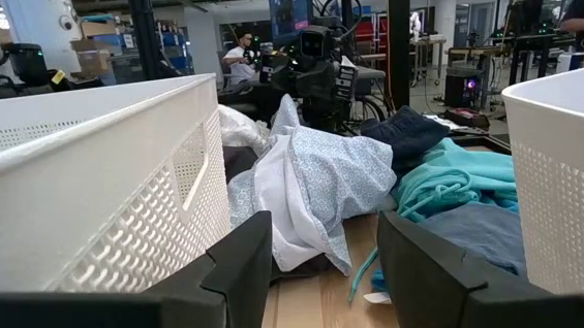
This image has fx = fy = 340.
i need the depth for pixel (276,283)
~354 mm
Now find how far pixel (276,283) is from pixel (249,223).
~284 mm
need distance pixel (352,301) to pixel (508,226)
~187 mm
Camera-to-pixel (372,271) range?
~364 mm
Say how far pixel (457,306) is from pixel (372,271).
~320 mm
